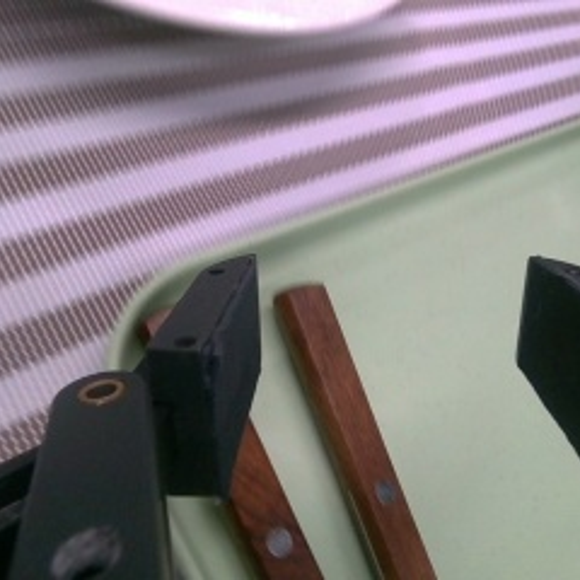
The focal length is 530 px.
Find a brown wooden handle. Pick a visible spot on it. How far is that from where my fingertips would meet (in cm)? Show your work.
Where the fingertips would meet: pixel (385, 299), depth ≈ 11.2 cm
Brown wooden handle: pixel (317, 349), depth ≈ 14.7 cm
Forward = object depth − fingertip depth = 14.7 − 11.2 = 3.5 cm
Right of the fingertips ≈ -1.6 cm
Down from the fingertips ≈ 1.5 cm
Distance = √(forward² + right² + down²) = √(3.5² + (-1.6)² + 1.5²) = 4.1 cm
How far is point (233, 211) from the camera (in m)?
0.17
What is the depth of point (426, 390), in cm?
16.9
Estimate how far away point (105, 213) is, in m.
0.15
